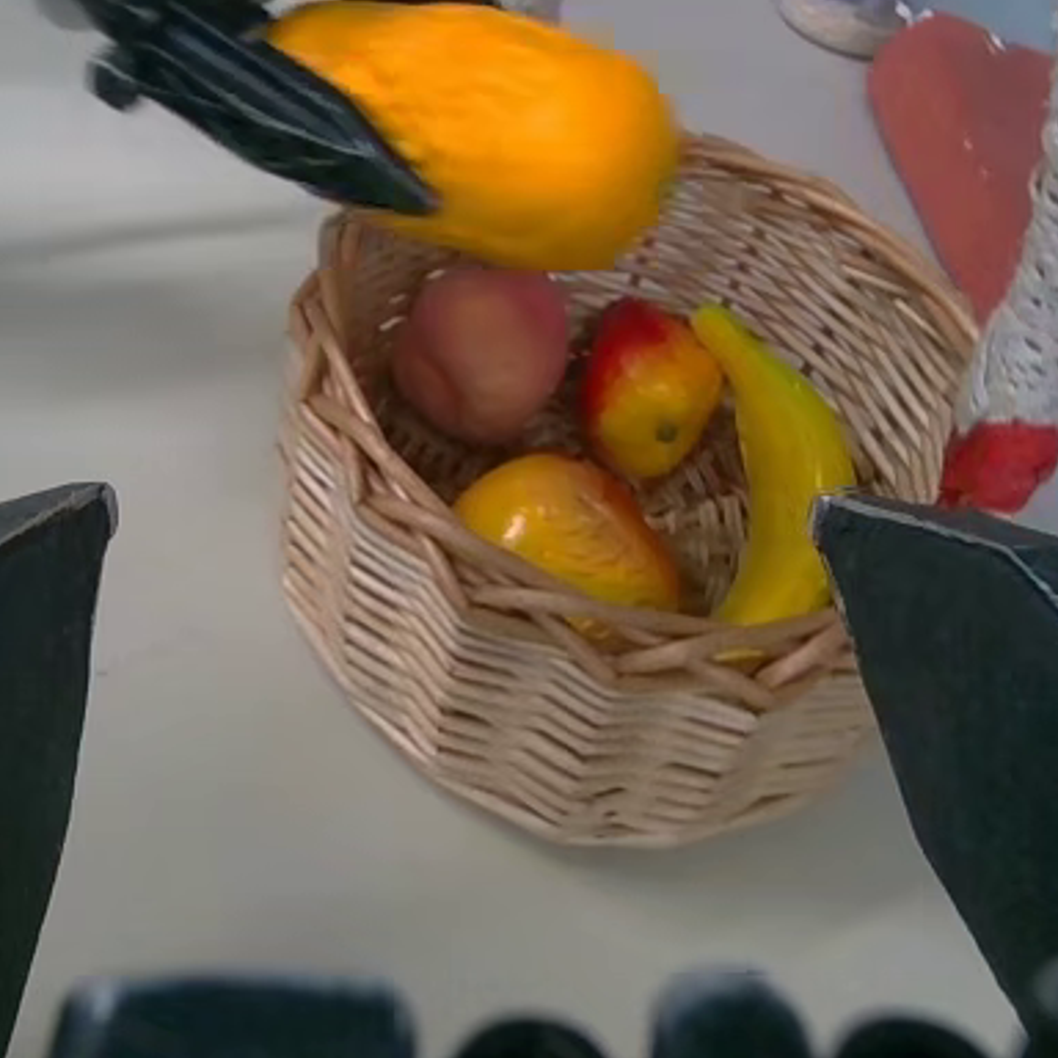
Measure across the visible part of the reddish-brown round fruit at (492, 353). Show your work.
Actual size ≈ 5.4 cm
Endpoints: (413, 297), (552, 396)
Size in pixels = sqrt((552 - 413)^2 + (396 - 297)^2) = 171 px
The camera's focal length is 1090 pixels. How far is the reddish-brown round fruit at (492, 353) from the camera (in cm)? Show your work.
Distance from the camera = focal length * actual size / size in pixels = 1090 * 5.4 / 171 = 34.4 cm
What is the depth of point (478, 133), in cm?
21.4
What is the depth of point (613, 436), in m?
0.343
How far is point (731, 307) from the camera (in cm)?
37.0
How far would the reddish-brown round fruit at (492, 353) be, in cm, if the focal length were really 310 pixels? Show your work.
Distance from the camera = focal length * actual size / size in pixels = 310 * 5.4 / 171 = 9.8 cm
